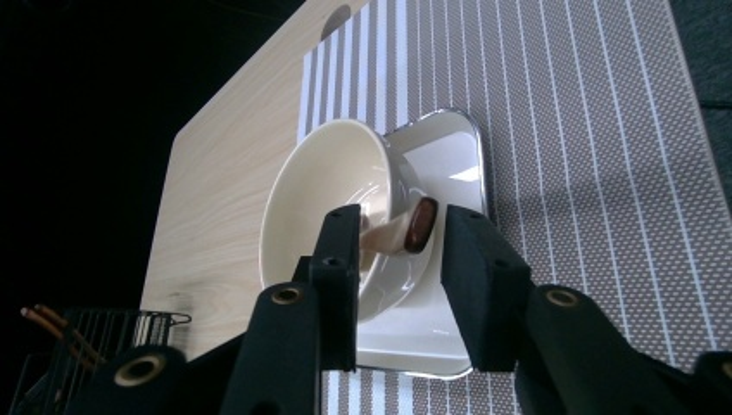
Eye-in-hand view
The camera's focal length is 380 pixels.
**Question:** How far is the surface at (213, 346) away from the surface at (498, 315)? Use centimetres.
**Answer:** roughly 43.0 centimetres

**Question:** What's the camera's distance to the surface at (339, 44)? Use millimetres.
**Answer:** roughly 374 millimetres

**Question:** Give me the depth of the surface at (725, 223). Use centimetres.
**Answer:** roughly 13.8 centimetres

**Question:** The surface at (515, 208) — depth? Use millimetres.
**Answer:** roughly 199 millimetres

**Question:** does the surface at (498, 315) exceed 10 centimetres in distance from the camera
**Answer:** no

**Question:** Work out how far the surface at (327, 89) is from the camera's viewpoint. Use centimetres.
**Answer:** roughly 37.3 centimetres

